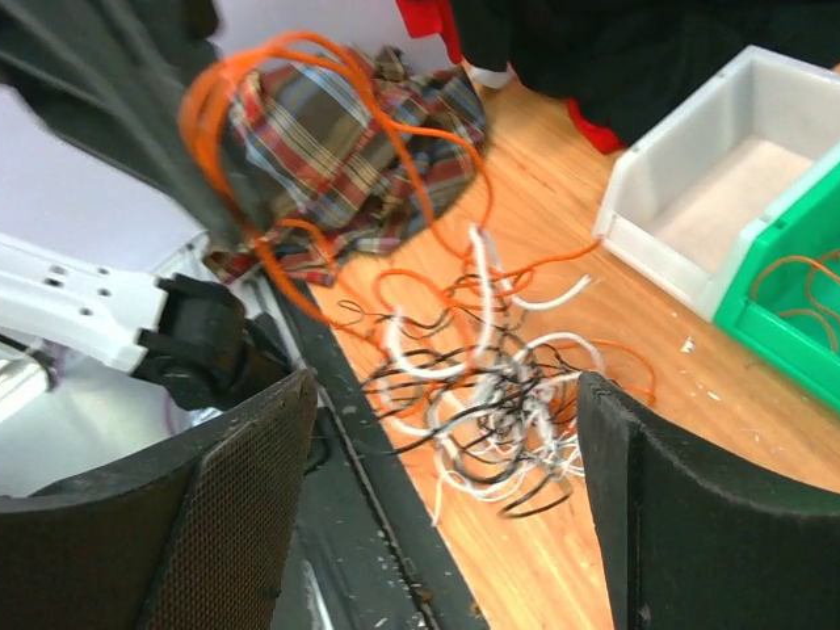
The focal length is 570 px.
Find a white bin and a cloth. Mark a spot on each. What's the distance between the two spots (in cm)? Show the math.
White bin: pixel (759, 134), depth ≈ 47.1 cm
Cloth: pixel (310, 137), depth ≈ 55.2 cm
Gap across the image ≈ 40.0 cm
Depth gap = 55.2 - 47.1 = 8.1 cm
Straight-line distance = √(gap across the image² + depth gap²) = √(40.0² + 8.1²) = 40.8 cm
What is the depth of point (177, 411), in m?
0.576
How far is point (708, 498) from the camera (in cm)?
7.0
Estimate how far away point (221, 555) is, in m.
0.092
